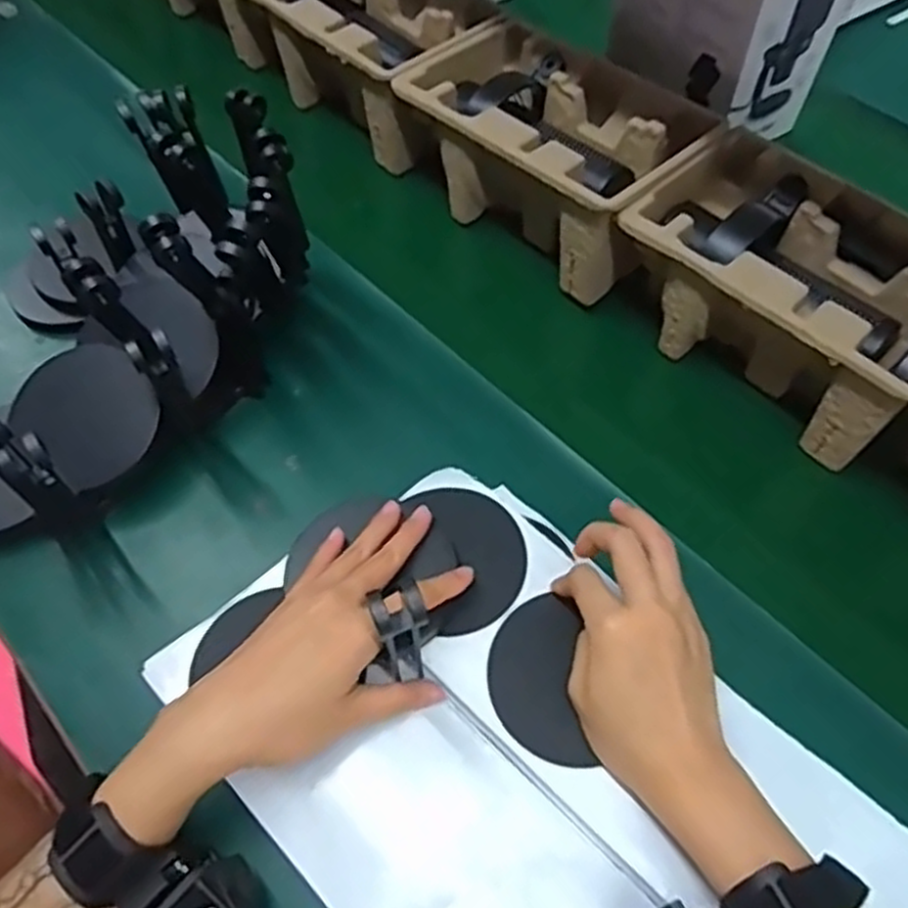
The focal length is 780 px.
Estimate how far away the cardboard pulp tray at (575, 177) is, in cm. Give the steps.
Edge pixels: (409, 69), (632, 202)
Physical size ≈ 21.0 cm
Apparent size = √((632 - 409)² + (202 - 69)²) = 260 px
Distance = focal length × physical size / apparent size = 780 × 21.0 / 260 = 63.0 cm
